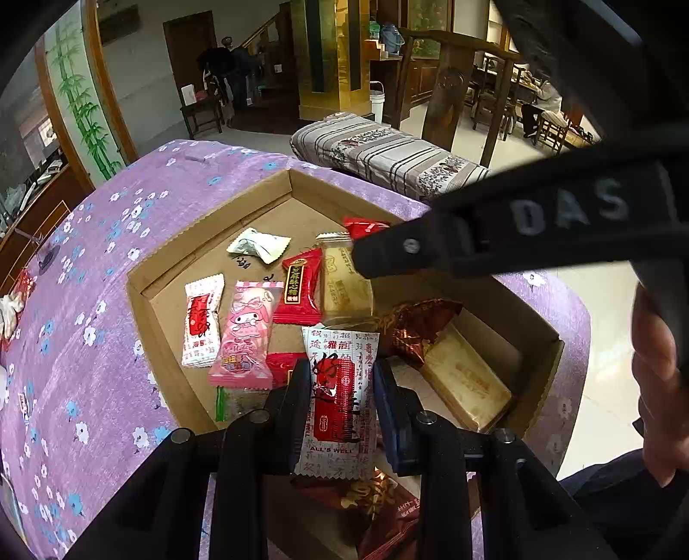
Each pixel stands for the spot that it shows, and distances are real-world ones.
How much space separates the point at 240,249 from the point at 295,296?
8.3 centimetres

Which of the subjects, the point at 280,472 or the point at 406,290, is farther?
the point at 406,290

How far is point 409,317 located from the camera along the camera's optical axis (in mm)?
150

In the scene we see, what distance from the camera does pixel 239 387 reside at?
0.467ft

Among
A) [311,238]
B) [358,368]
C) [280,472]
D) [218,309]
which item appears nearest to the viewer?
[280,472]

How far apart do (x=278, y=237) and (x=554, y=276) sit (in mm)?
273

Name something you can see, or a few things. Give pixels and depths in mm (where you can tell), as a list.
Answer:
- striped cushion [388, 151]: 639 mm
- white-and-red packet [200, 319]: 180 mm
- white candy [259, 246]: 215 mm
- red packet [302, 287]: 190 mm
- pink cartoon packet [246, 336]: 157 mm
- clear-wrapped biscuit [345, 280]

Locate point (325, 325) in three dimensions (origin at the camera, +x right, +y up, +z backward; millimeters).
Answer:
(-10, -19, -181)

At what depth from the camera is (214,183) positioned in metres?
0.326

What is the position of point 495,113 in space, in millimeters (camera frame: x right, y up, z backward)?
(478, 566, -567)

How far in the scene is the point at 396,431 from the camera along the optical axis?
0.074 m

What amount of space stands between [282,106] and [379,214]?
271.9 cm

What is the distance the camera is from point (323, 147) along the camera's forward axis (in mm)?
701

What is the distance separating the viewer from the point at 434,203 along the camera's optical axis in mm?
49

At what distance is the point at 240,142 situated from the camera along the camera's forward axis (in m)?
2.088

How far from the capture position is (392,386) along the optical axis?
0.097 metres

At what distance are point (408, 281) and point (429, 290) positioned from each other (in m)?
0.019

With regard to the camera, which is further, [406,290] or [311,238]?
[311,238]
